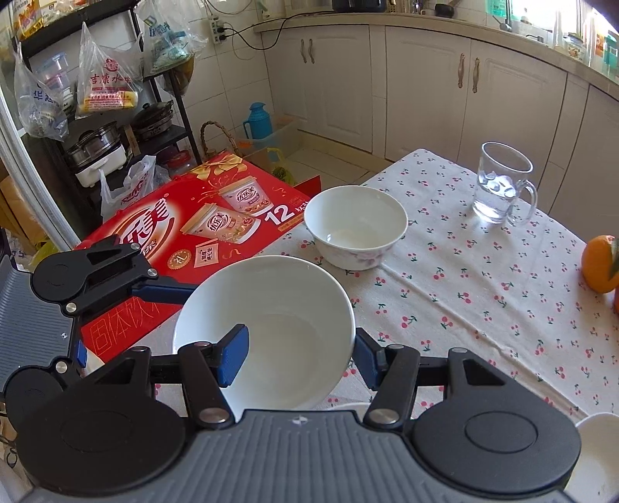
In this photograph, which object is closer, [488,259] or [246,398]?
[246,398]

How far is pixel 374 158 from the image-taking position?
1402mm

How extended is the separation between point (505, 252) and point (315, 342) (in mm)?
312

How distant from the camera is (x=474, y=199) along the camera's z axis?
368 millimetres

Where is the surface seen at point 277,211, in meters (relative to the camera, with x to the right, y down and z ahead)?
(-0.035, -0.088, 0.455)

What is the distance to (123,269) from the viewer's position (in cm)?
17.4

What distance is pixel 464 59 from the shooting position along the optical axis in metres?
0.724

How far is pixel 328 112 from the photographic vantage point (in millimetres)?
1437

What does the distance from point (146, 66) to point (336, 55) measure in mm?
878

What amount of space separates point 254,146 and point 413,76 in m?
0.886

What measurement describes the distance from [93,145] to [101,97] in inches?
7.74

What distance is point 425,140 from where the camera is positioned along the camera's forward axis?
110.7 cm

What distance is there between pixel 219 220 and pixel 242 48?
1492 mm

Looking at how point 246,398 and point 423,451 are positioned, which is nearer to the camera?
point 423,451

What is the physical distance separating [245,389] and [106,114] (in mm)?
1498

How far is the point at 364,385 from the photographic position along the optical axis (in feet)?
0.782

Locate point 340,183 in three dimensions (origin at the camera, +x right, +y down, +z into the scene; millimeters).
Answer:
(209, -427, 1440)

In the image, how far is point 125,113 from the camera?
3.575 ft

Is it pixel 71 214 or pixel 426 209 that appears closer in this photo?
pixel 426 209

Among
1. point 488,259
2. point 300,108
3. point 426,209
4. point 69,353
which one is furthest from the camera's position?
point 300,108

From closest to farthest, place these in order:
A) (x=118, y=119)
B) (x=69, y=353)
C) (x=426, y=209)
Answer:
(x=69, y=353) → (x=426, y=209) → (x=118, y=119)

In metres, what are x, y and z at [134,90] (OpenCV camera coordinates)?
(-0.628, -0.670, 0.814)

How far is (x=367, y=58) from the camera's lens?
1023 millimetres
